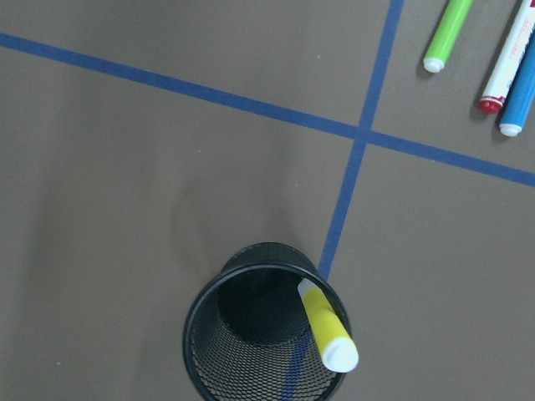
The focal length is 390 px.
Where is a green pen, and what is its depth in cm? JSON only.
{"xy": [452, 22], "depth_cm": 28.6}
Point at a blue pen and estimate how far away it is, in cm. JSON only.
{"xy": [521, 98], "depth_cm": 28.7}
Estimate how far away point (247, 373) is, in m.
0.257
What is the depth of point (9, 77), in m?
0.298
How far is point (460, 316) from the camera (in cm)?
30.2
